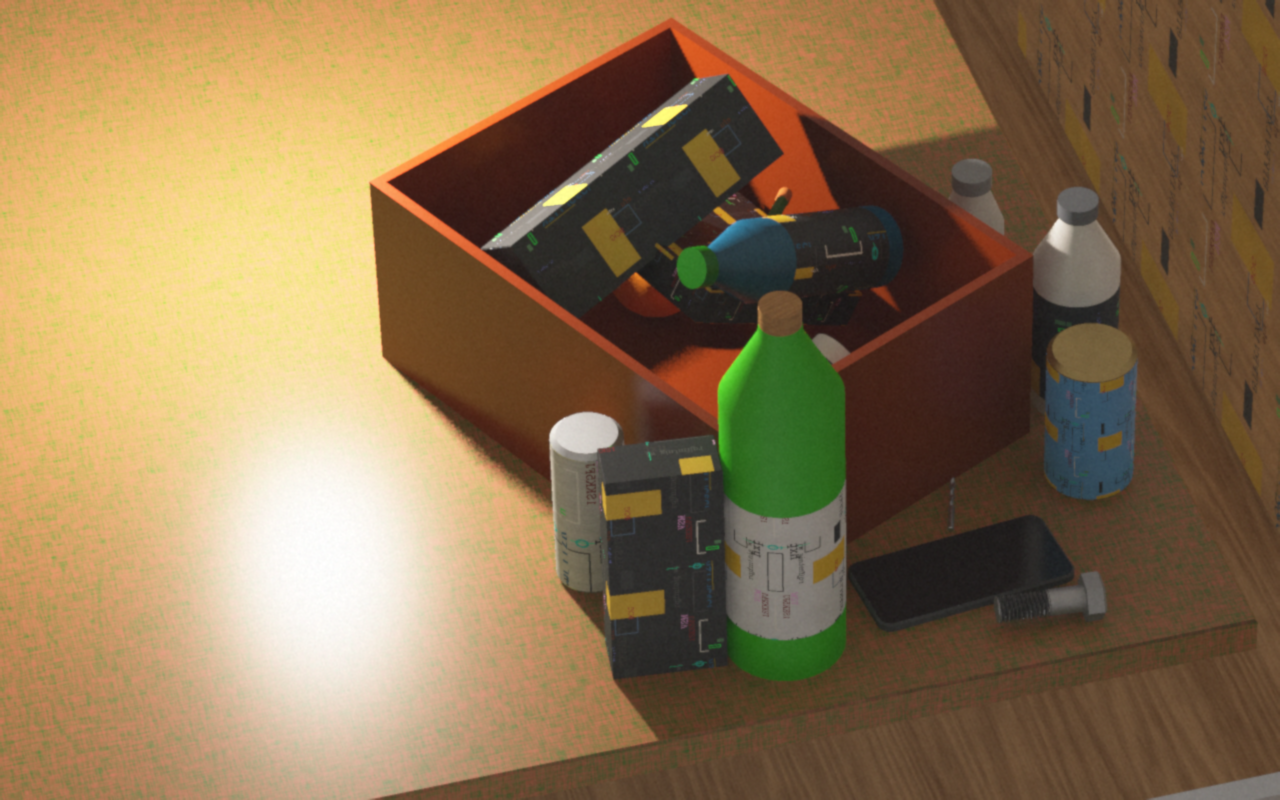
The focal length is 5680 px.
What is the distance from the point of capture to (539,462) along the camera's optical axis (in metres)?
4.225

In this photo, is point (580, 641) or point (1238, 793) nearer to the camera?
point (1238, 793)

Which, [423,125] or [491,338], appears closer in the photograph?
[491,338]

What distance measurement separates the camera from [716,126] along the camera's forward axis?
4.208 m

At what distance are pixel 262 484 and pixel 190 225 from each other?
0.321m

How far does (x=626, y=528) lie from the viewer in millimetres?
3968

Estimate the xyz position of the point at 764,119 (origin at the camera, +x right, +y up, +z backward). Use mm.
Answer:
(95, 213, -4325)

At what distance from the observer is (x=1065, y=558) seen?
13.559 feet

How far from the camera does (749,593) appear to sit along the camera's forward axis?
13.154ft

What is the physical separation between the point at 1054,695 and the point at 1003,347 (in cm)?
122.0

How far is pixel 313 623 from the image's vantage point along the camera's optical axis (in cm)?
411.4

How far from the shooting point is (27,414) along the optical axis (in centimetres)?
430.2

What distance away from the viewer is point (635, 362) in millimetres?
4063

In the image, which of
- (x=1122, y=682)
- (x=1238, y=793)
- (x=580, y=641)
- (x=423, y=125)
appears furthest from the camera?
(x=1122, y=682)

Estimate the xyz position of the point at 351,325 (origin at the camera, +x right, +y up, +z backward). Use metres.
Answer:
(-0.222, 0.057, -4.372)

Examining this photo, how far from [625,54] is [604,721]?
1.930 ft

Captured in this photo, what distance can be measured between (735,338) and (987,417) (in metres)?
0.237
